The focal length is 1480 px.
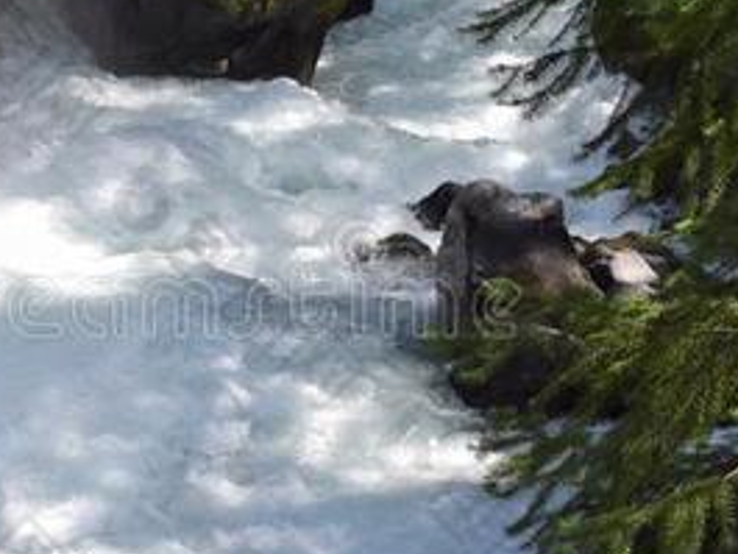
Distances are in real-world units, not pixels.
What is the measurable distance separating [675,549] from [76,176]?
9.83m

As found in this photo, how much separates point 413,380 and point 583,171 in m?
4.56

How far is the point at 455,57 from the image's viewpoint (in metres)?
16.5

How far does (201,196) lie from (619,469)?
8.99m

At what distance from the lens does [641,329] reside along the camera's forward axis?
13.6ft

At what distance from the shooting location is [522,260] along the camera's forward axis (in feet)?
35.1

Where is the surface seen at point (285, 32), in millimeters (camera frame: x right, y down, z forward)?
(-856, -2507, 15057)

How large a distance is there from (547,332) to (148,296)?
686cm

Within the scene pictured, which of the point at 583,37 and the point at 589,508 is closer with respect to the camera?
the point at 589,508

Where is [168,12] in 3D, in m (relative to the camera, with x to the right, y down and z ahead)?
(-2.04, -2.69, 14.87)

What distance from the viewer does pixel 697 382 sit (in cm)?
382

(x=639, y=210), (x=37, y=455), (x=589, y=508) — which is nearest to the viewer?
(x=589, y=508)

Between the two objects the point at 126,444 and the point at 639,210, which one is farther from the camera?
the point at 639,210

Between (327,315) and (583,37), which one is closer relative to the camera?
(583,37)

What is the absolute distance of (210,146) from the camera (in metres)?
13.5

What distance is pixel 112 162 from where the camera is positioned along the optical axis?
42.6ft

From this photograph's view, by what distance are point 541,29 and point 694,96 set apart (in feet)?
44.7

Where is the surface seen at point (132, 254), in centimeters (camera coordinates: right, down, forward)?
(-187, -18, 1155)

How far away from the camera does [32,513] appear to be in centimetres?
853

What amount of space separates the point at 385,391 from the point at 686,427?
651 centimetres

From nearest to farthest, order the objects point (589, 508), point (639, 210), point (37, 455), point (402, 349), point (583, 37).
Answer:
point (589, 508)
point (583, 37)
point (37, 455)
point (402, 349)
point (639, 210)

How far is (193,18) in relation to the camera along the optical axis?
14.9 metres

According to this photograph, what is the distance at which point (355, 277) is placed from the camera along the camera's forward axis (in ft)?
38.4
